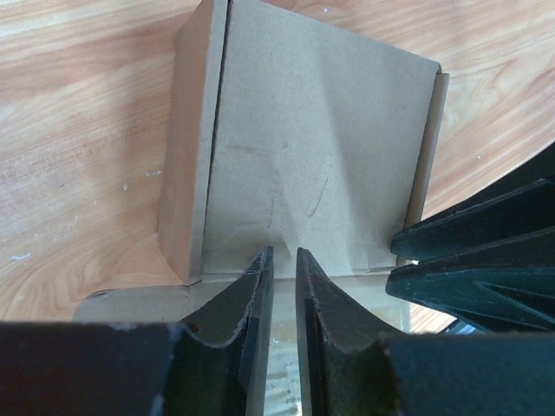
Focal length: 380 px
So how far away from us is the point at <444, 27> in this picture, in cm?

Estimated at 24.3 centimeters.

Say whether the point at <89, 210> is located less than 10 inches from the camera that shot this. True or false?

true

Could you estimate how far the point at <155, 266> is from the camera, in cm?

I'd say 19.0 centimeters.

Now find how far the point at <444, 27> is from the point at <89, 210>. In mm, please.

Around 240 millimeters, point to point.

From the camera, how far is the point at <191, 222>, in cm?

Around 13.4 centimeters.

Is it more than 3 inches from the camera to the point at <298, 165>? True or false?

true

